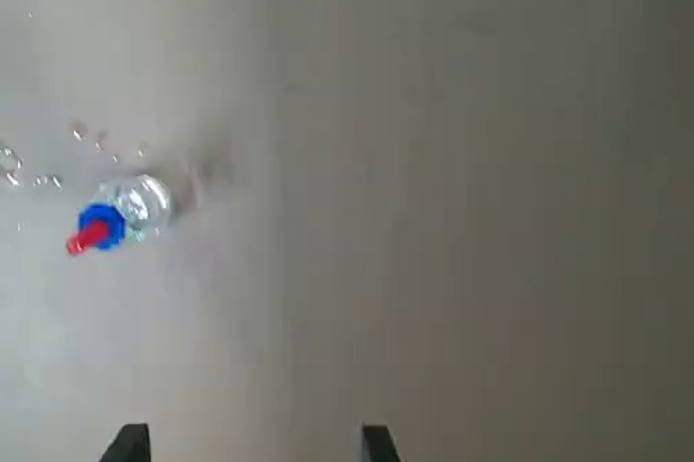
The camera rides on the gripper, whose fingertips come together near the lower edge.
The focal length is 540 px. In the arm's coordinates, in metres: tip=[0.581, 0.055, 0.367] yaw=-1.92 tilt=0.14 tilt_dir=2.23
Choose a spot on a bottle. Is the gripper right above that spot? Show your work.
Bottle: pixel (133, 207)
Spot straight below the gripper: (309, 223)
Gap right in the picture: about -0.138 m
Gap up in the picture: about 0.026 m
Picture right, in the arm's axes = (cos(yaw), sin(yaw)) = (cos(-1.92), sin(-1.92)) = (-0.342, -0.940)
Picture up, in the arm's axes = (-sin(yaw), cos(yaw)) = (0.940, -0.342)
Move = gap right * picture right + gap up * picture up = -0.138 * (-0.342, -0.940) + 0.026 * (0.940, -0.342) = (0.072, 0.121) m
New position = tip + move = (0.581, 0.055) + (0.072, 0.121) = (0.653, 0.176) m
Distance to move = sqrt(0.072^2 + 0.121^2) = 0.141 m
Lined up (within 0.02 m)? 0.141 >= 0.02, so no
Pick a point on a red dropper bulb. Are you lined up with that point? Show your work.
Red dropper bulb: pixel (95, 232)
Spot straight below the gripper: (309, 223)
Gap right in the picture: about -0.153 m
Gap up in the picture: about 0.014 m
Picture right, in the arm's axes = (cos(yaw), sin(yaw)) = (cos(-1.92), sin(-1.92)) = (-0.342, -0.940)
Picture up, in the arm's axes = (-sin(yaw), cos(yaw)) = (0.940, -0.342)
Move = gap right * picture right + gap up * picture up = -0.153 * (-0.342, -0.940) + 0.014 * (0.940, -0.342) = (0.065, 0.139) m
New position = tip + move = (0.581, 0.055) + (0.065, 0.139) = (0.646, 0.194) m
Distance to move = sqrt(0.065^2 + 0.139^2) = 0.153 m
Lined up (within 0.02 m)? 0.153 >= 0.02, so no
